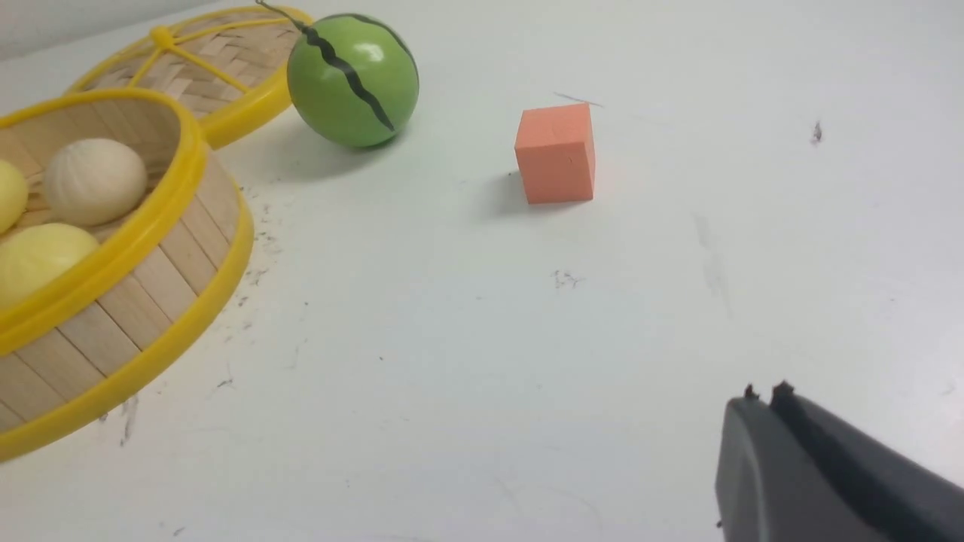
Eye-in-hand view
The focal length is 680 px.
open gripper how much for the orange cube (centimetres)? No need to be exact. Don't use digits.
four centimetres
which one is more distant the steamer basket near (99, 332) or the green watermelon ball
the green watermelon ball
What's the distance from my viewpoint to the yellow bun near (15, 193) (centimetres)? No need to be exact. Don't use digits.
thirty-nine centimetres
How distant is the yellow bun near (15, 193) from the orange cube near (553, 138) (centimetres)? No need to be exact. Don't use digits.
thirty-one centimetres
